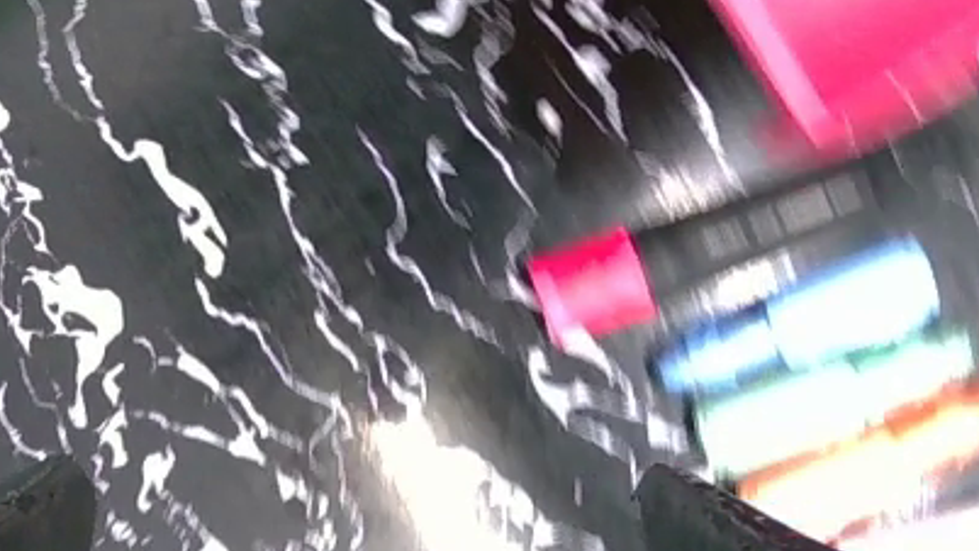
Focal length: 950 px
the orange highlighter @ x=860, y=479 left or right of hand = right
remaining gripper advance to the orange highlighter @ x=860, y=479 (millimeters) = 78
